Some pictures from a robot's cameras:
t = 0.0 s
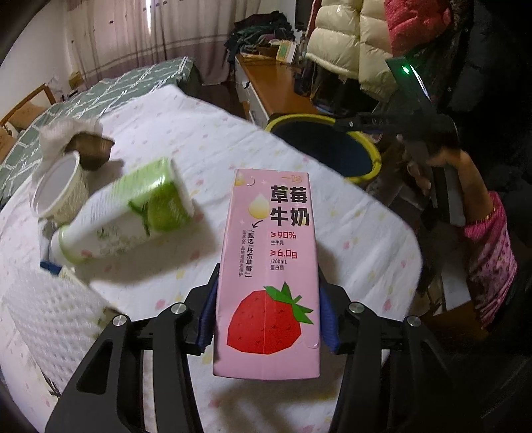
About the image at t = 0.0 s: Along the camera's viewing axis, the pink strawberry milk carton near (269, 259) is 9.9 cm out.
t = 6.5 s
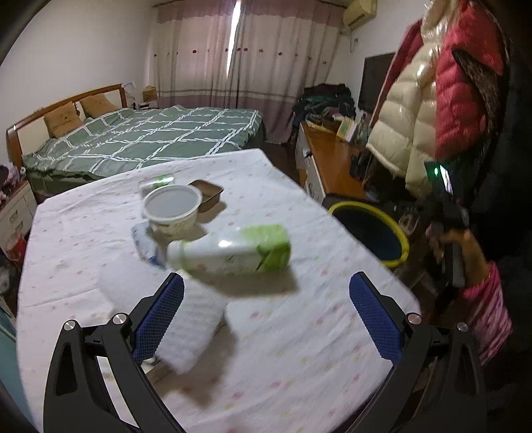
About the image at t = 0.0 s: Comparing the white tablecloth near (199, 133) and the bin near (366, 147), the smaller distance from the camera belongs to the white tablecloth.
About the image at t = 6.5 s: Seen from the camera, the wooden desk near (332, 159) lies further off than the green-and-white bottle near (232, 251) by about 96.8 cm.
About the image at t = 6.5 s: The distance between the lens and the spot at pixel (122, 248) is 26.7 cm.
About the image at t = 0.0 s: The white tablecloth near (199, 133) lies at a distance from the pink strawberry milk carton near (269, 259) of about 24.8 cm.
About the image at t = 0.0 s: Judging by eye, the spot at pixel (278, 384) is 10.9 cm from the camera.
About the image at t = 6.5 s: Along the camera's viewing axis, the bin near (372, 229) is 55.8 cm out.
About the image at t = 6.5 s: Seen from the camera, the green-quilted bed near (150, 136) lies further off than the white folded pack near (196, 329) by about 108.5 cm.
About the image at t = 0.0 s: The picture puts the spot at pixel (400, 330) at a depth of 6.4 cm.
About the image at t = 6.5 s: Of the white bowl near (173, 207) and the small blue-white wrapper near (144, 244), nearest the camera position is the small blue-white wrapper.
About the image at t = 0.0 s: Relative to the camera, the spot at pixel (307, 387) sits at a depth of 10.7 cm.
